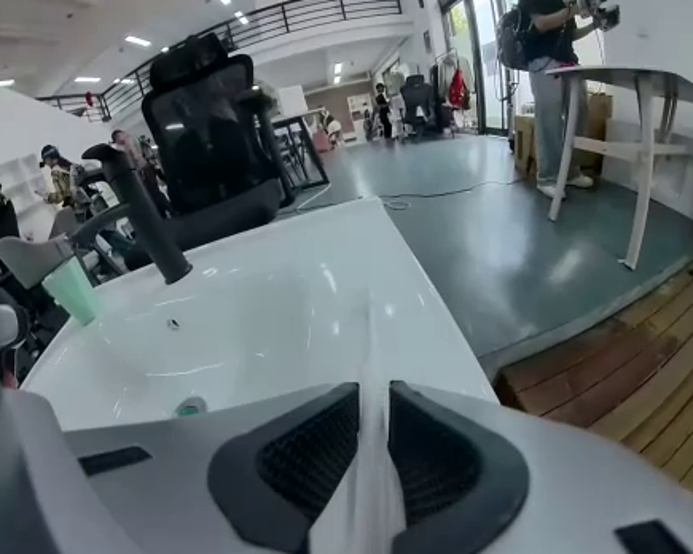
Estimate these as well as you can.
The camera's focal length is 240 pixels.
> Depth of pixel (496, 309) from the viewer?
718 millimeters.
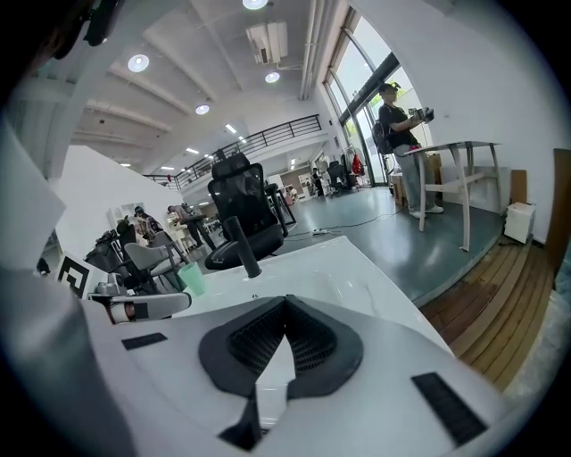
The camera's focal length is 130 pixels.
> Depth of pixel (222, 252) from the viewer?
297 millimeters.
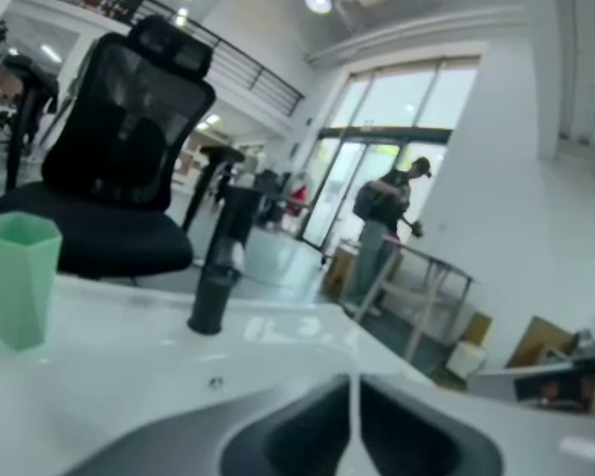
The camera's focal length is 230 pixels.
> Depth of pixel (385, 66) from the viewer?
4257 millimeters.
